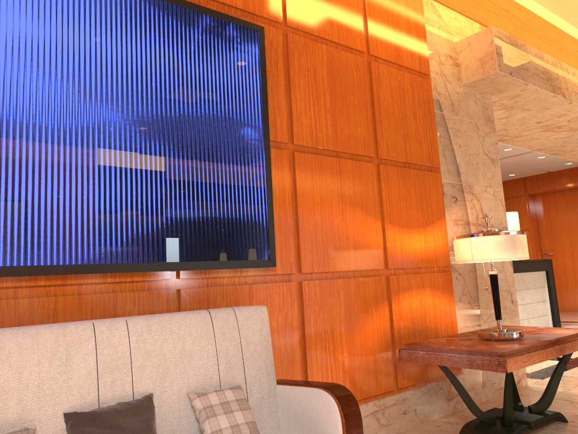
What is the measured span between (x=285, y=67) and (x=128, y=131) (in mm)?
1219

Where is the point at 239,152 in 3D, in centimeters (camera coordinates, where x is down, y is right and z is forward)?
(-25, -28, 279)

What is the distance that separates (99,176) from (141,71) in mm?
587

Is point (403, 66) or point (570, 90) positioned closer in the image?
point (403, 66)

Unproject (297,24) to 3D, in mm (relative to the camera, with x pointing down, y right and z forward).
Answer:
(-1148, 58, 3325)

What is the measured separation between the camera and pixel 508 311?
4.49 meters

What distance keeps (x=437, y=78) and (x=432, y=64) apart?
124 mm

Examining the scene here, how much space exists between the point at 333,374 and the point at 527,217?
32.9 ft

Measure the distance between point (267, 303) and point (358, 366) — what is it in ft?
2.68

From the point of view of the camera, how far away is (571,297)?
36.3 ft

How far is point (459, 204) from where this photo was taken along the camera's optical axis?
4277mm

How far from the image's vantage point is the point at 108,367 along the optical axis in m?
1.94

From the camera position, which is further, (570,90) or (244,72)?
(570,90)

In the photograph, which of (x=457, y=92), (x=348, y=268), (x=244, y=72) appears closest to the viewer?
(x=244, y=72)

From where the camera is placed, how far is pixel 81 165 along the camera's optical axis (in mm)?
2235

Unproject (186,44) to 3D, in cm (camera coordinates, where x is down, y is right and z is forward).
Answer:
(-82, -55, 269)

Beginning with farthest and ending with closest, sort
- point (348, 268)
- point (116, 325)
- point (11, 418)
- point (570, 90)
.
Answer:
point (570, 90) > point (348, 268) > point (116, 325) > point (11, 418)

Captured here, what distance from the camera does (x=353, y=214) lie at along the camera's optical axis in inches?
132

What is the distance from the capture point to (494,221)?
15.1 feet

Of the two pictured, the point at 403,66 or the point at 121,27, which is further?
the point at 403,66

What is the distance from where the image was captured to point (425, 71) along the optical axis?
4191mm

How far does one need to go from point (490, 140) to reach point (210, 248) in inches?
131

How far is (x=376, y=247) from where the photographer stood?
3.46m
